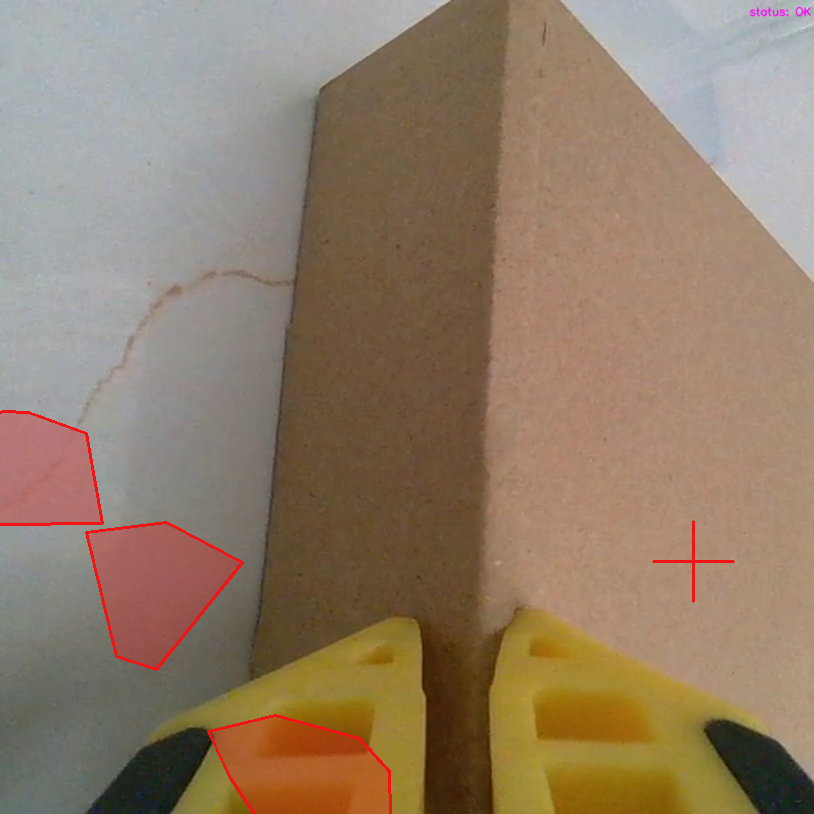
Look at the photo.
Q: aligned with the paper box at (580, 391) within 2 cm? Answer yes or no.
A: No
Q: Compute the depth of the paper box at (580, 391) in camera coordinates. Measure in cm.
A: Roughly 10.6 cm
